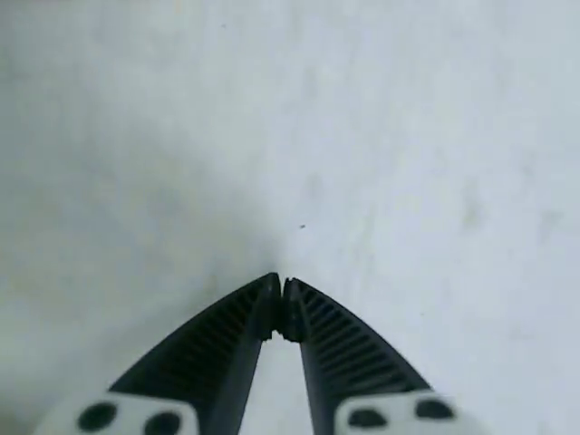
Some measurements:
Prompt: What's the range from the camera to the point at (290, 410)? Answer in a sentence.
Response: The scene depth at the point at (290, 410) is 15.7 cm.

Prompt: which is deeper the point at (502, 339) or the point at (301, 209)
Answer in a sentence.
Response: Depth comparison of the point at (502, 339) and the point at (301, 209): the farther is the point at (502, 339).

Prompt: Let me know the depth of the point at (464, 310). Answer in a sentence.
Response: The depth of the point at (464, 310) is 17.5 cm.

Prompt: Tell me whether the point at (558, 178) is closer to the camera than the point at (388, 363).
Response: No.

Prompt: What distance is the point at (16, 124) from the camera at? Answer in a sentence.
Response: The camera's distance to the point at (16, 124) comes out to 11.8 cm.

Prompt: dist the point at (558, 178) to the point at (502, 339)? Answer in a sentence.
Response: The estimated distance from the point at (502, 339) to the point at (558, 178) is 7.5 cm.

